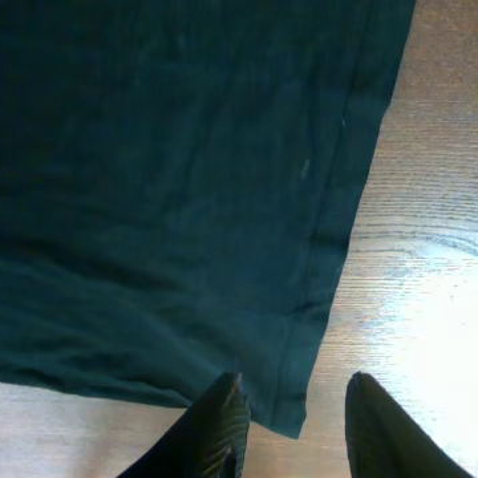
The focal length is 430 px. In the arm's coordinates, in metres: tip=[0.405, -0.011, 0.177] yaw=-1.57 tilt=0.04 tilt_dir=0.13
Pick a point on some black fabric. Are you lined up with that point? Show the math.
Black fabric: pixel (126, 141)
Spot straight below the gripper: (298, 180)
Error right in the image ≈ -0.105 m
Error up in the image ≈ 0.024 m
Image right, in the arm's axes = (cos(yaw), sin(yaw)) = (cos(-1.57), sin(-1.57)) = (0.001, -1.000)
Image up, in the arm's axes = (-sin(yaw), cos(yaw)) = (1.000, 0.001)
Move = error right × image right + error up × image up = -0.105 × (0.001, -1.000) + 0.024 × (1.000, 0.001) = (0.024, 0.105) m
New position = tip + move = (0.405, -0.011) + (0.024, 0.105) = (0.429, 0.094) m
Distance to move = √(0.024² + 0.105²) = 0.108 m
Lined up (within 0.02 m)? 0.108 ≥ 0.02, so no
